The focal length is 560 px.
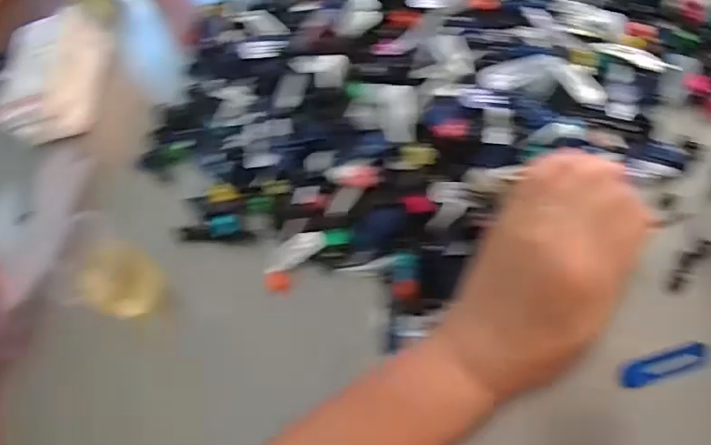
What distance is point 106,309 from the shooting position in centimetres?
40.9

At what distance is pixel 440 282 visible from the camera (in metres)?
0.350

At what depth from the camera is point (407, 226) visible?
36.5 centimetres

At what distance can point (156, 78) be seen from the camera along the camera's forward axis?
26.65 inches

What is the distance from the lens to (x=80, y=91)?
51.4 centimetres
